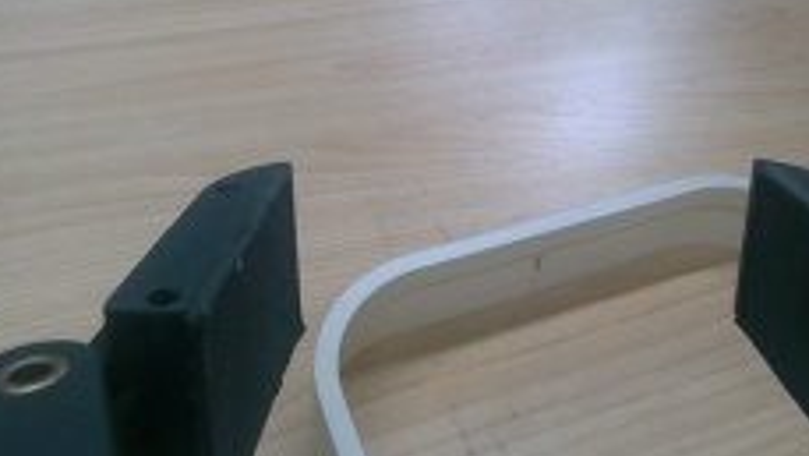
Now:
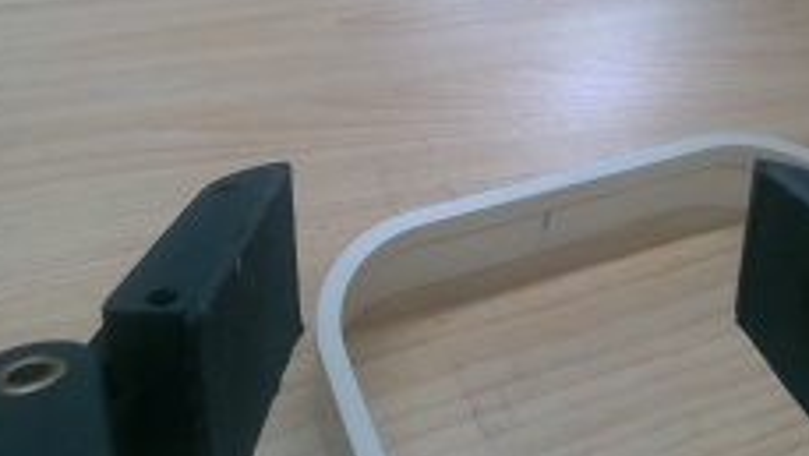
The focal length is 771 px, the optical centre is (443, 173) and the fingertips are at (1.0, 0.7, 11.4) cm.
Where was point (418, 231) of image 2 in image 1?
[417, 273]
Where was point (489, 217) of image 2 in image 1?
[484, 259]
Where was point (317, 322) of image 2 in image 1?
[315, 362]
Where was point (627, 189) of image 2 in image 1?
[617, 230]
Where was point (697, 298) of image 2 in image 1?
[687, 337]
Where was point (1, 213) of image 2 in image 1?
[7, 260]
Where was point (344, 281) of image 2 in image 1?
[342, 322]
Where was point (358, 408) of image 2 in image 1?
[354, 448]
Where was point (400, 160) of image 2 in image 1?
[397, 203]
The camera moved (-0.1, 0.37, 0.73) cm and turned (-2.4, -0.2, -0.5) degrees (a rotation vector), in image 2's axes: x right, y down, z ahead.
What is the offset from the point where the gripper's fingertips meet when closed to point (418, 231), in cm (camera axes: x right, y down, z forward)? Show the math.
Match in image 1: (417, 273)
Lens distortion: small
With the camera's turn undone = (417, 273) rotated by (2.4, 0.2, 0.5) degrees = (419, 240)
Parallax in y = 240 − 231 = 9 px, too small to triangulate
Depth by eye ≈ 21.1 cm
Right of the camera = (x − centre x) × depth / focal length = (418 − 443) × 21.1 / 771 = -0.7 cm
Down from the camera = (y − centre y) × depth / focal length = (231 − 173) × 21.1 / 771 = 1.6 cm
Offset = (right, down, depth) − fingertips = (-0.7, 1.6, 21.1) − (1.0, 0.7, 11.4) = (-1.7, 0.9, 9.7) cm
Between the fingers? no
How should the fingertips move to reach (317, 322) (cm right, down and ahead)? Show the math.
Match in image 1: (315, 362)
Lens distortion: small
With the camera's turn undone = (315, 362) rotated by (2.4, 0.2, 0.5) degrees = (317, 327)
Parallax in y = 327 − 322 = 5 px, too small to triangulate
Depth by eye ≈ 18.4 cm
Right of the camera = (x − centre x) × depth / focal length = (317 − 443) × 18.4 / 771 = -3.0 cm
Down from the camera = (y − centre y) × depth / focal length = (322 − 173) × 18.4 / 771 = 3.6 cm
Offset = (right, down, depth) − fingertips = (-3.0, 3.6, 18.4) − (1.0, 0.7, 11.4) = (-4.0, 2.9, 7.0) cm
Between the fingers? no
